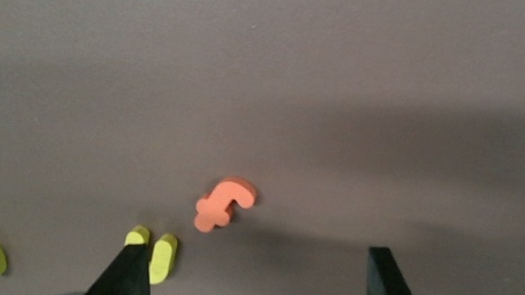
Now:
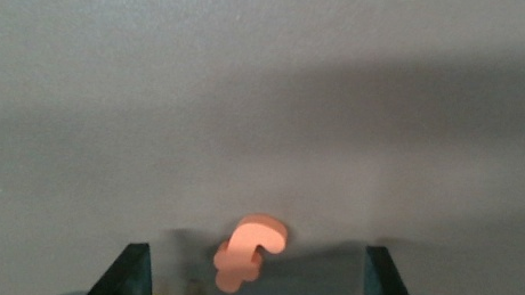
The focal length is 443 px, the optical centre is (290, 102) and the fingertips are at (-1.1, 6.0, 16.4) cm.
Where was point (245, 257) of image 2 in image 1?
[220, 207]
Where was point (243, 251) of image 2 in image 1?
[220, 202]
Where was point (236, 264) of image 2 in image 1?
[212, 212]
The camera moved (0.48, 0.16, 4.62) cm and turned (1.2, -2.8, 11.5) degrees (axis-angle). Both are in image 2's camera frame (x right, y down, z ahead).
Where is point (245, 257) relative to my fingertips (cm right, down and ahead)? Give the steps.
In image 1: (220, 207)
Lens distortion: small
Without the rotation = (220, 207) rotated by (-1.2, 2.8, -11.5) degrees = (265, 226)
Parallax in y = 226 − 257 = -31 px
Pixels from centre = 226 − 102 = 124 px
Depth = (focal length × move down − pixels from centre × move ahead) / parallax = (443 × 0.16 − 124 × 4.62) / (-31) = (70.88 − 572.88) / (-31) = -502 / (-31) = 16.2 cm
Right of the camera = (x − centre x) × depth / focal length = (245 − 290) × 16.2 / 443 = -1.6 cm
Down from the camera = (y − centre y) × depth / focal length = (257 − 102) × 16.2 / 443 = 5.7 cm
Offset = (right, down, depth) − fingertips = (-1.6, 5.7, 16.2) − (-1.1, 6.0, 16.4) = (-0.5, -0.3, -0.2) cm
Would closing now pinch that exact spot? yes
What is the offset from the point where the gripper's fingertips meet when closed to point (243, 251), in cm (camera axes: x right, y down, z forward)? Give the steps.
In image 1: (220, 202)
Lens distortion: small
Without the rotation = (220, 202) rotated by (-1.2, 2.8, -11.5) degrees = (264, 221)
Parallax in y = 221 − 251 = -30 px
Pixels from centre = 221 − 102 = 119 px
Depth = (focal length × move down − pixels from centre × move ahead) / parallax = (443 × 0.16 − 119 × 4.62) / (-30) = (70.88 − 549.78) / (-30) = -478.9 / (-30) = 16.0 cm
Right of the camera = (x − centre x) × depth / focal length = (243 − 290) × 16.0 / 443 = -1.7 cm
Down from the camera = (y − centre y) × depth / focal length = (251 − 102) × 16.0 / 443 = 5.4 cm
Offset = (right, down, depth) − fingertips = (-1.7, 5.4, 16.0) − (-1.1, 6.0, 16.4) = (-0.6, -0.6, -0.4) cm
Would closing now pinch that exact spot? yes
